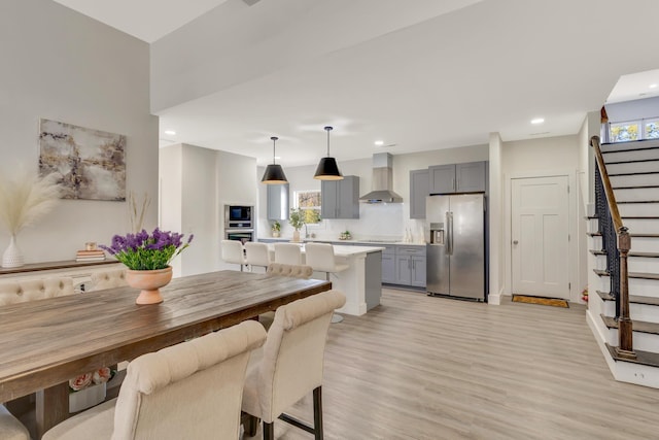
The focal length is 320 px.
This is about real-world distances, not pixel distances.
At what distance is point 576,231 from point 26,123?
23.4ft

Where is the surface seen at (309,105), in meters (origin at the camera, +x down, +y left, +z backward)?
(-1.36, 0.24, -3.82)

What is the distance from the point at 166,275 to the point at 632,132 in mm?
7705

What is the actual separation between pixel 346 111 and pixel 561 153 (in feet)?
12.2

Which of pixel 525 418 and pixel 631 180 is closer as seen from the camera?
pixel 525 418

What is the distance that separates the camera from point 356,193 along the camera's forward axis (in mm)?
7059

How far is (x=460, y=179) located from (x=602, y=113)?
208 cm

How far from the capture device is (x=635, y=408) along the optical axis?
223cm

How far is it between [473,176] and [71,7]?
19.2ft

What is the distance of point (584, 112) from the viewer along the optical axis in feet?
13.3

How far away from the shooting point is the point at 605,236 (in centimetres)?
337

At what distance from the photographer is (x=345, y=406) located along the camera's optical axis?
7.45 feet

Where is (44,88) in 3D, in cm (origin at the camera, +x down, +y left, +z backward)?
(-130, 281, -318)

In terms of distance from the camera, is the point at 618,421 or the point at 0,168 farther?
the point at 0,168

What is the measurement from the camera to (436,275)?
5566 mm

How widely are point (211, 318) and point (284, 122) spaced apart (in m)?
3.40

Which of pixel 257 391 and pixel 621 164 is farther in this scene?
pixel 621 164

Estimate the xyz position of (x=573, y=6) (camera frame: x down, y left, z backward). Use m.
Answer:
(-1.41, -1.62, -2.13)

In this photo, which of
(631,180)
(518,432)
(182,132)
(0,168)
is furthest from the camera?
(182,132)

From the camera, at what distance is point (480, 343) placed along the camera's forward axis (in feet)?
11.2

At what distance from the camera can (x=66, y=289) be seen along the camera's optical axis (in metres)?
2.24

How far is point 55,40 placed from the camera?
3.24 metres

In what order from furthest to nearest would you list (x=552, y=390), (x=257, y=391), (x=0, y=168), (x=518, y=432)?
(x=0, y=168), (x=552, y=390), (x=518, y=432), (x=257, y=391)
